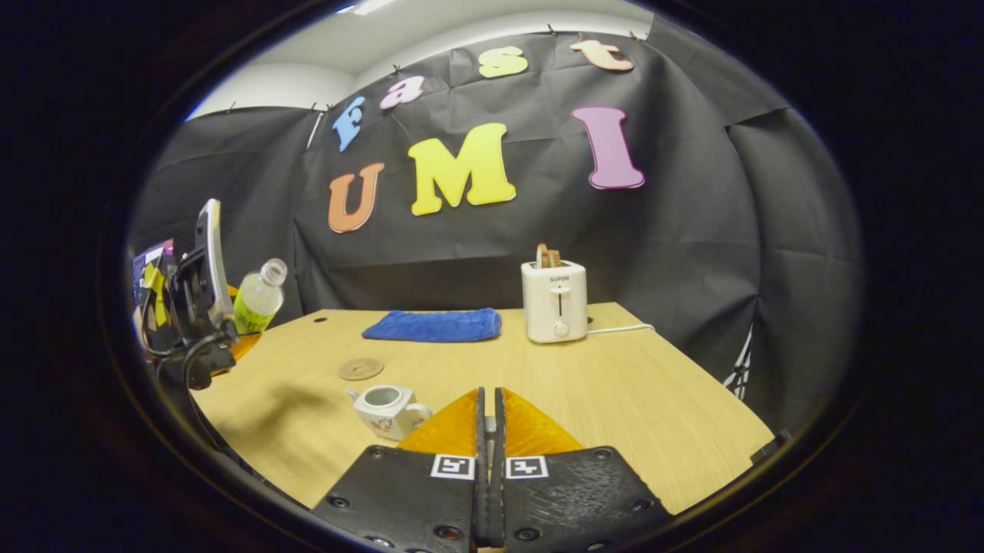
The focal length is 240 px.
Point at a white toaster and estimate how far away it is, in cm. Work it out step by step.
Location: (555, 286)
Endpoints: (523, 303), (585, 300)
Size in pixels = sqrt((585 - 523)**2 + (303 - 300)**2) = 62 px
Actual size ~ 12.5 cm
Depth = focal length * actual size / size in pixels = 240 * 12.5 / 62 = 48.4 cm
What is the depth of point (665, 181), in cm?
50.6
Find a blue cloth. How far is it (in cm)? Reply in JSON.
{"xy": [456, 325], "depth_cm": 59.3}
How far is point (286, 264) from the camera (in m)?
0.913
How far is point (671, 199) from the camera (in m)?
0.514
